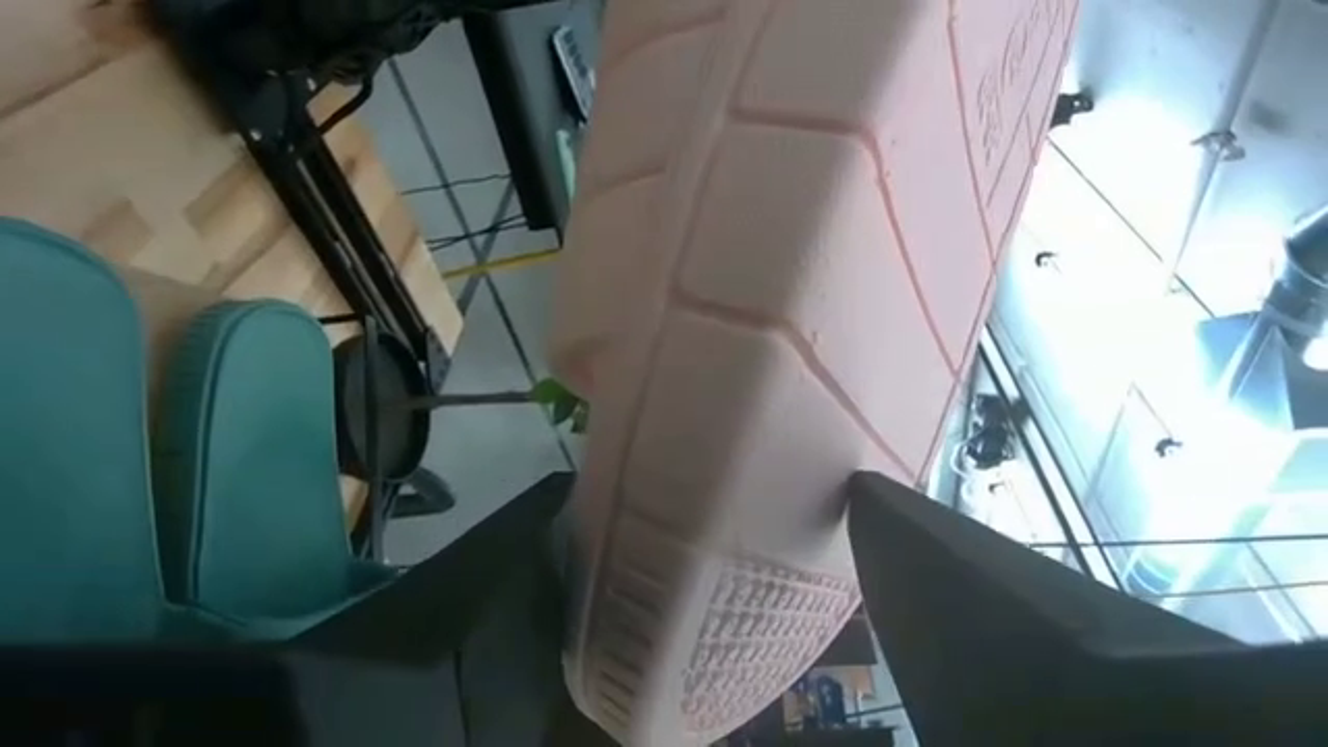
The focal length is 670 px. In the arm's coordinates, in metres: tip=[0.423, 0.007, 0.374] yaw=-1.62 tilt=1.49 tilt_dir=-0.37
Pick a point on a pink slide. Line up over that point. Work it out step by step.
Pink slide: at (818, 127)
Where the gripper would land: (723, 492)
Gap right in the picture ≈ -0.053 m (measured in the arm's xy plane; from this camera angle, the point appears right of the landing spot)
Gap up in the picture ≈ 0.005 m
Picture right, in the arm's axes = (cos(yaw), sin(yaw)) = (cos(-1.62), sin(-1.62)) = (-0.049, -0.999)
Picture up, in the arm's axes = (-sin(yaw), cos(yaw)) = (0.999, -0.049)
Move = gap right × picture right + gap up × picture up = -0.053 × (-0.049, -0.999) + 0.005 × (0.999, -0.049) = (0.008, 0.053) m
Goal = tip + move = (0.423, 0.007) + (0.008, 0.053) = (0.431, 0.060) m
Length of the move = √(0.008² + 0.053²) = 0.054 m
Already lined up (within 0.02 m)? 0.054 ≥ 0.02, so no
